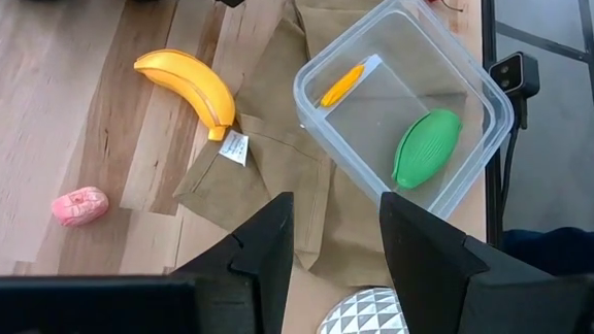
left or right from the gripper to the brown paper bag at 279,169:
left
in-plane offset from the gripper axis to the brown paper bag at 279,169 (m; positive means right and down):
-0.039, 0.060
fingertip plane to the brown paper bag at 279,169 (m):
0.175
